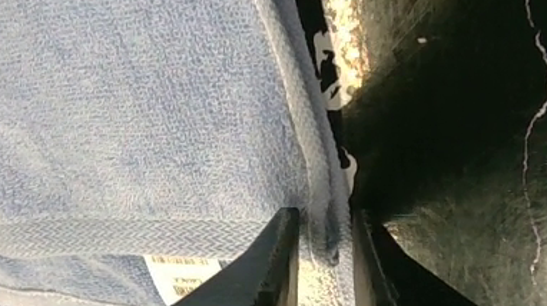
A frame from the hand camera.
> Is the arm lined up on the cloth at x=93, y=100, give or take 3 cm?
Nope.
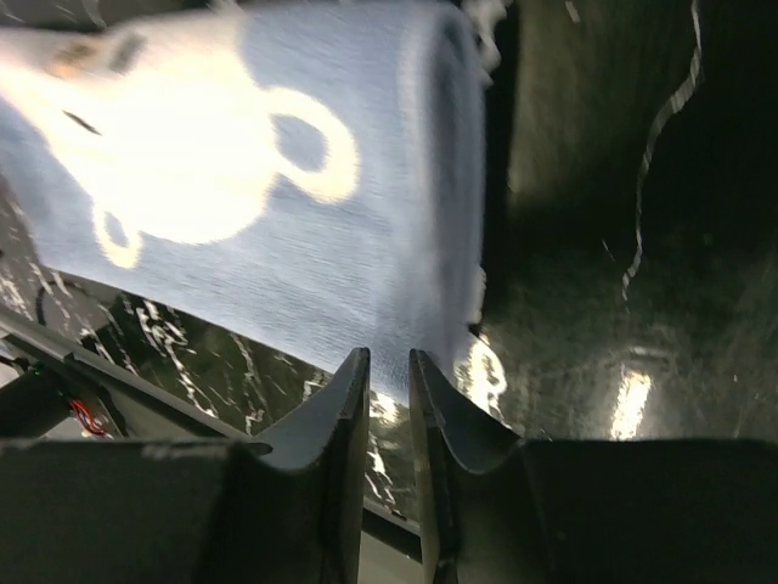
> Is the arm lined up on the towel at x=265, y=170, give or take 4 cm?
Nope.
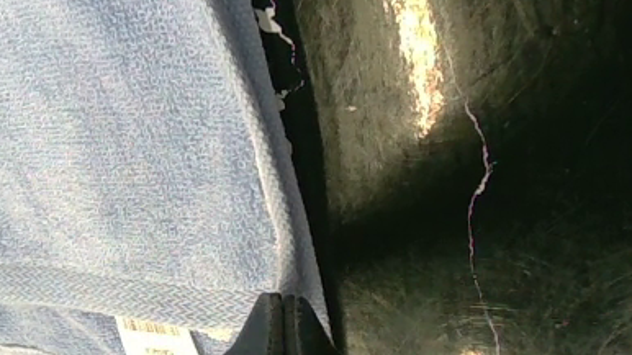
> Is the arm lined up on the cloth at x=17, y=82, give or take 3.3 cm?
Nope.
